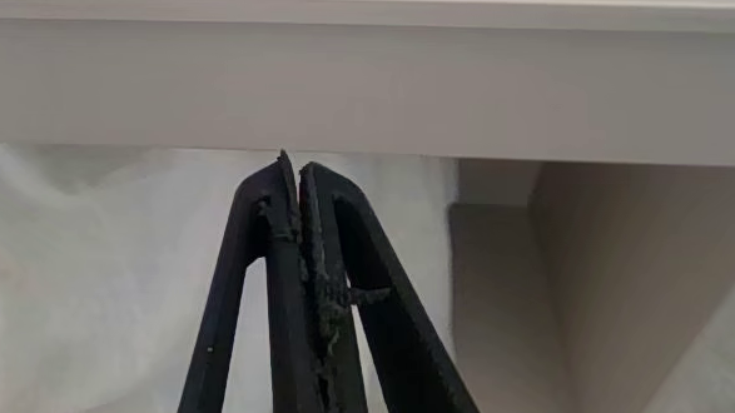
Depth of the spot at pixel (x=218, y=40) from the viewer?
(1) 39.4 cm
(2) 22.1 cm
1

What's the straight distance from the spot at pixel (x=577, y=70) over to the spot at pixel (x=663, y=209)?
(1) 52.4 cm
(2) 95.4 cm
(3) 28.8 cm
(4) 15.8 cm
3

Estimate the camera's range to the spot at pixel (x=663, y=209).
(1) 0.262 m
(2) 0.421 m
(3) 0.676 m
3

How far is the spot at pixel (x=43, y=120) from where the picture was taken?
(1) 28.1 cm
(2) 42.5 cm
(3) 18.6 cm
2

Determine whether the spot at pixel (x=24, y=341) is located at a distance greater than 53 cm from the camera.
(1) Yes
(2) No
1

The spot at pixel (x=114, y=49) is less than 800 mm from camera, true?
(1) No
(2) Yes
2

